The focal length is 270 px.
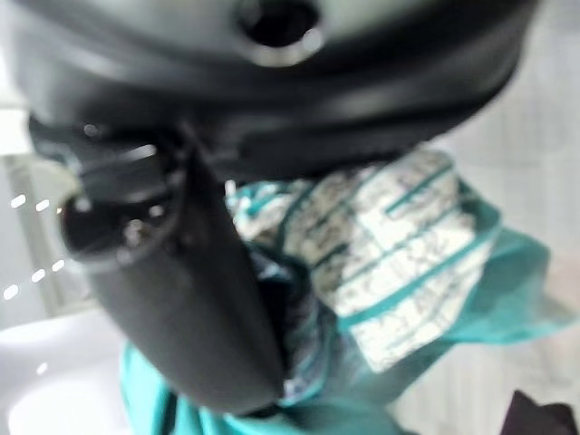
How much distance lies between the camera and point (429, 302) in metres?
0.093

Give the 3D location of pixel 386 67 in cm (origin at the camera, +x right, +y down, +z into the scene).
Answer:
(2.1, -3.3, 5.7)

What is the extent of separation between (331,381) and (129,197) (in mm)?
86

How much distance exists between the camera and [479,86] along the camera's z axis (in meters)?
0.062

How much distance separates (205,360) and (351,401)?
2.45 inches

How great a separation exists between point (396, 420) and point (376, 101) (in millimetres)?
120

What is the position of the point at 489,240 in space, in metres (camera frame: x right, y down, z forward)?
(0.065, 0.004, 0.088)

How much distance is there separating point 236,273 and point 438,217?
59 millimetres

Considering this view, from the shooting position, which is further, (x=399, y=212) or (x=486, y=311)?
(x=486, y=311)

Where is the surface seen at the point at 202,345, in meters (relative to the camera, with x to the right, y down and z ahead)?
(-0.022, 0.030, 0.069)

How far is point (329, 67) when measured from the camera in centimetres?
5.5

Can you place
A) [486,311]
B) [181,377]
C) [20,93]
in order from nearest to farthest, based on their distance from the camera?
[20,93]
[181,377]
[486,311]

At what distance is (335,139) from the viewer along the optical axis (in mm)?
68

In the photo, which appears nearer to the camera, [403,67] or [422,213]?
[403,67]

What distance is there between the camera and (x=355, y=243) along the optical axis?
0.268 ft

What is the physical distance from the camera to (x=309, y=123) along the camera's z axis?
0.062 m

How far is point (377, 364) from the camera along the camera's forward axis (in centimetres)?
9.5

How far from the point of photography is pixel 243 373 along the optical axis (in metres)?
0.077

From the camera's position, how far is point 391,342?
9.2 cm

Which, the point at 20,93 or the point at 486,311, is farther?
the point at 486,311

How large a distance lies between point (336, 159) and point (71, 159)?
5.9 centimetres

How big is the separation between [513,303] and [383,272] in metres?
0.092

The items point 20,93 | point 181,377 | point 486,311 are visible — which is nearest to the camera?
point 20,93
